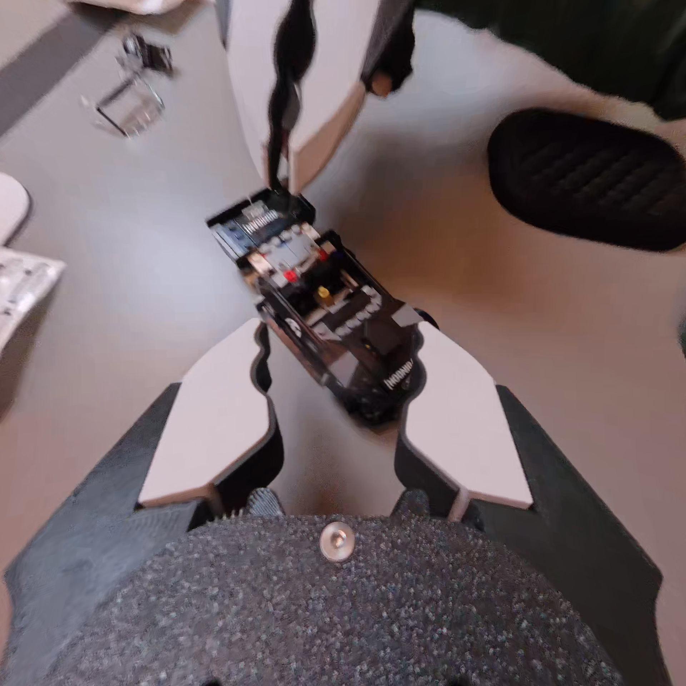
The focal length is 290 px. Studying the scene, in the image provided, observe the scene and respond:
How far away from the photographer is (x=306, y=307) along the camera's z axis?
7.03 inches

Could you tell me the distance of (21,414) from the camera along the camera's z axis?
0.523 ft

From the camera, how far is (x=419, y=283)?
21.5cm

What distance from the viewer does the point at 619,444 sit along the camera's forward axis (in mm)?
192

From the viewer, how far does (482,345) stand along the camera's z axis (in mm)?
205

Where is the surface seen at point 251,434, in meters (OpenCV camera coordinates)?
(-0.023, 0.023, 0.072)

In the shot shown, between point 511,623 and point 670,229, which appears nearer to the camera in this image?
point 511,623

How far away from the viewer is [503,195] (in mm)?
243

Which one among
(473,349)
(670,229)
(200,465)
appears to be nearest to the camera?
(200,465)

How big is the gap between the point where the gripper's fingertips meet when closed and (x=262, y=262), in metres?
0.073

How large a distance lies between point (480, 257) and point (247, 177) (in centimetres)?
19.5

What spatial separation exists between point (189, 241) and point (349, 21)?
0.504 feet

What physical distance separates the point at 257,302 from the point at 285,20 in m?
0.133

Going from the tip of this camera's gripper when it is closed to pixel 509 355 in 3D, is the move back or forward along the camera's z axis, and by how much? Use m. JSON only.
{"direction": "forward", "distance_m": 0.061}

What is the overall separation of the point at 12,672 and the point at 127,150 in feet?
0.963

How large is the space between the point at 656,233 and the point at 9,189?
0.489 m

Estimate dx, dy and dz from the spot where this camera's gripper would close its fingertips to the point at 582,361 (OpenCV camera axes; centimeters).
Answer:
(17.5, 2.2, 6.6)

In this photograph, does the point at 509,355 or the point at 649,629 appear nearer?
the point at 649,629

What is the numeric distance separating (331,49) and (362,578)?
7.03 inches

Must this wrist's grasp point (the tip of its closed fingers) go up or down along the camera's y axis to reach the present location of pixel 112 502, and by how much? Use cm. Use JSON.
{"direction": "down", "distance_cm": 4.1}

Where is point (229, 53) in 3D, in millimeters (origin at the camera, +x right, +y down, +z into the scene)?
(-51, -129, 128)

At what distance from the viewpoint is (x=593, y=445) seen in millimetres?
190

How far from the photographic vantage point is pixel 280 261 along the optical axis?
0.591 ft

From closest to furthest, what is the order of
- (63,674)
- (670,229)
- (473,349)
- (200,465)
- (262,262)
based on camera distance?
(63,674) < (200,465) < (262,262) < (473,349) < (670,229)

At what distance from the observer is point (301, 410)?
17.7 centimetres

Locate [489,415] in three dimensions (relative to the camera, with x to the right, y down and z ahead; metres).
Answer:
(0.040, 0.020, 0.078)

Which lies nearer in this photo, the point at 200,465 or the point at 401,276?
the point at 200,465
